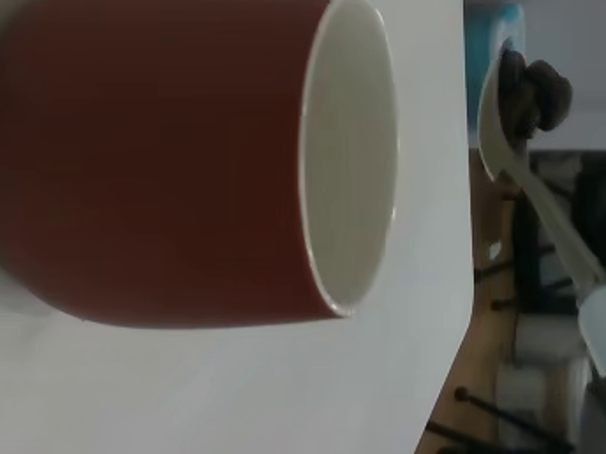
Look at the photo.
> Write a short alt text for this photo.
A dark red cup with a pale interior appears sideways near a white surface, with a spoon holding dark pieces at the right.
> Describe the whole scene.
The view is turned sideways, with a dark red cup with a cream-coloured inside filling much of the left side against a white surface. At the upper right, a pale spoon carries some dark brown lumps. The background is blurry, with a brown floor and what look like dark furniture legs.
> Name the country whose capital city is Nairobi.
Kenya
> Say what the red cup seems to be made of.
It looks like smooth glazed ceramic, though it could be plastic.
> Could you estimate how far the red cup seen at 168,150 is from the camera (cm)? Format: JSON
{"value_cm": 23.0}
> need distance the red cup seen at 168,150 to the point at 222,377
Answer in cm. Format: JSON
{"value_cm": 19.2}
